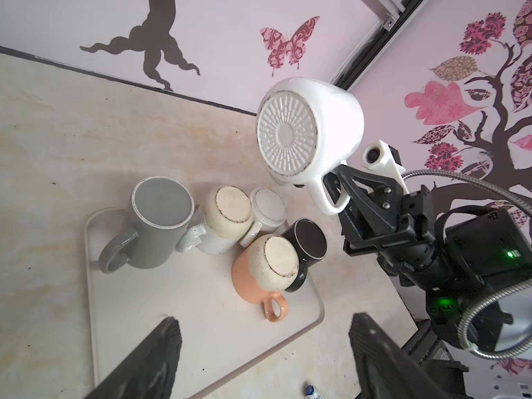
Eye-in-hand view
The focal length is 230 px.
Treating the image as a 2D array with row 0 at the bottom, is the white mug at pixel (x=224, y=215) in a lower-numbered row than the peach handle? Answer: no
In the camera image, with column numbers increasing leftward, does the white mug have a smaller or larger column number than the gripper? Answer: larger
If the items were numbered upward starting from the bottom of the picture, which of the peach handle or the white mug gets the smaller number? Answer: the peach handle
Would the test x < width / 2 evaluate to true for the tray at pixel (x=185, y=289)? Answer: yes
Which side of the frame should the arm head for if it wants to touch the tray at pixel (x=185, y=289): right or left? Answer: left
